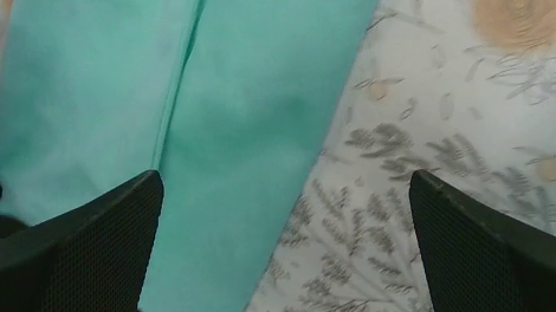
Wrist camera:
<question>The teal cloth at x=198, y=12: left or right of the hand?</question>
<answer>Left</answer>
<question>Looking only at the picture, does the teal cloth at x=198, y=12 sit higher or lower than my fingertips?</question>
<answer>Higher</answer>
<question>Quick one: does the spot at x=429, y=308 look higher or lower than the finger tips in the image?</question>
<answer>Lower</answer>
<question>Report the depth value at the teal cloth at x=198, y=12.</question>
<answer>262mm</answer>
